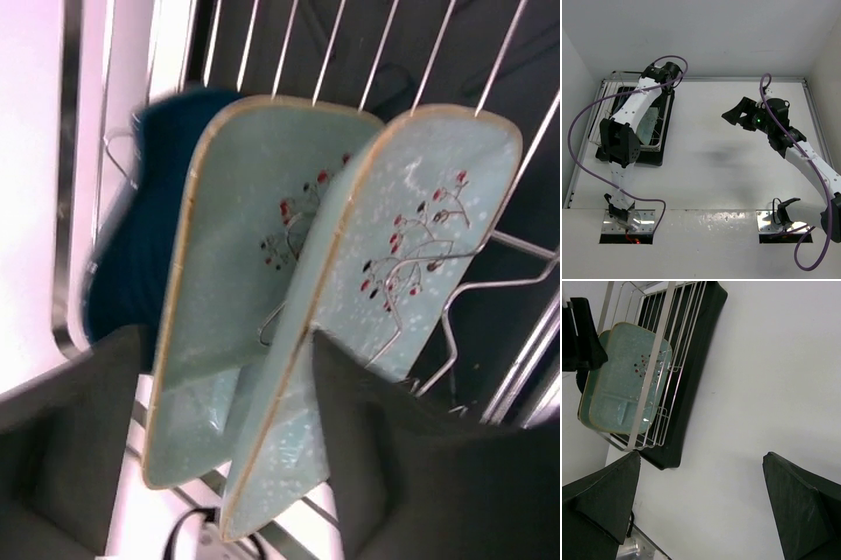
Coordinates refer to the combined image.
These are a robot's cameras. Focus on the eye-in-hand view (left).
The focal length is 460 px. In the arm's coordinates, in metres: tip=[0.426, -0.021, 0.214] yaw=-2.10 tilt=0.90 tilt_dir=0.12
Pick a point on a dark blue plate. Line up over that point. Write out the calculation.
Dark blue plate: pixel (132, 233)
Spot straight below the gripper: (392, 268)
Error right in the image ≈ -0.081 m
Error up in the image ≈ 0.027 m
Image right, in the arm's axes = (cos(yaw), sin(yaw)) = (cos(-2.10), sin(-2.10)) = (-0.505, -0.863)
Image up, in the arm's axes = (-sin(yaw), cos(yaw)) = (0.863, -0.505)
Move = error right × image right + error up × image up = -0.081 × (-0.505, -0.863) + 0.027 × (0.863, -0.505) = (0.064, 0.056) m
Goal = tip + move = (0.426, -0.021) + (0.064, 0.056) = (0.490, 0.035) m
Length of the move = √(0.064² + 0.056²) = 0.085 m
Lined up before moving (within 0.02 m)? 0.085 ≥ 0.02, so no
